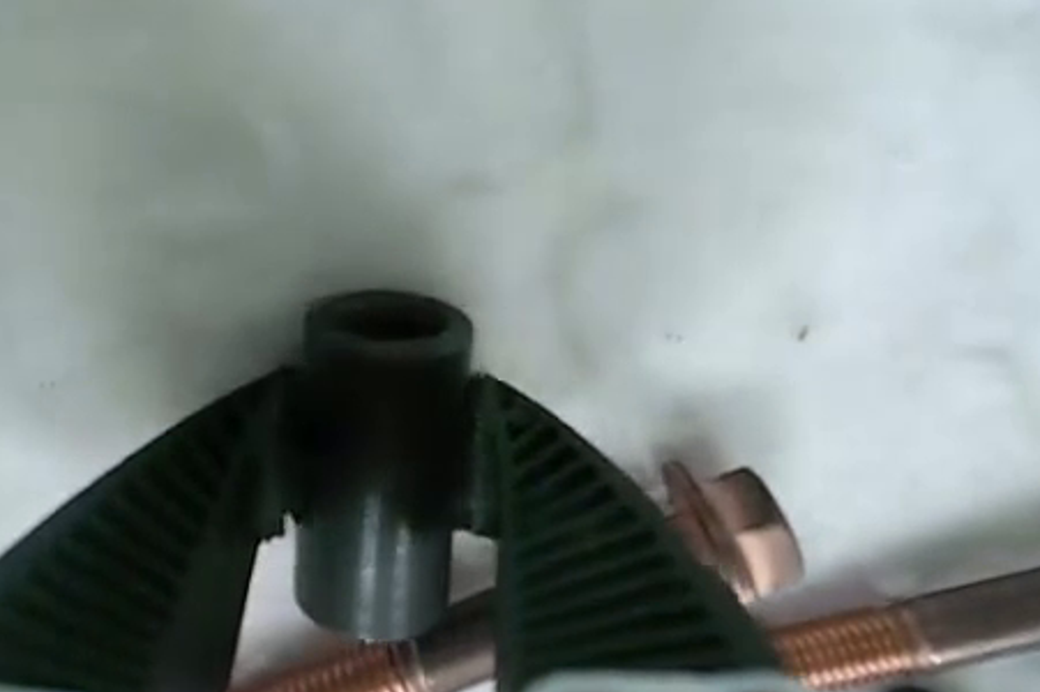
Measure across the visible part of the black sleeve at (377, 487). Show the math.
True size ~ 4.3 cm
Opposite edges: (371, 639), (387, 291)
Size in the image = sqrt((387 - 371)**2 + (639 - 291)**2) = 348 px
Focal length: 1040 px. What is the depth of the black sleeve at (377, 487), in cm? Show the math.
Distance = focal length * true size / size in the image = 1040 * 4.3 / 348 = 12.9 cm
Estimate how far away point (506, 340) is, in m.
0.147
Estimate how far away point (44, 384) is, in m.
0.142
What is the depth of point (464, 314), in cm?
14.0
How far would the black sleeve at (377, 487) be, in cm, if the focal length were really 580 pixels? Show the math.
Distance = focal length * true size / size in the image = 580 * 4.3 / 348 = 7.2 cm
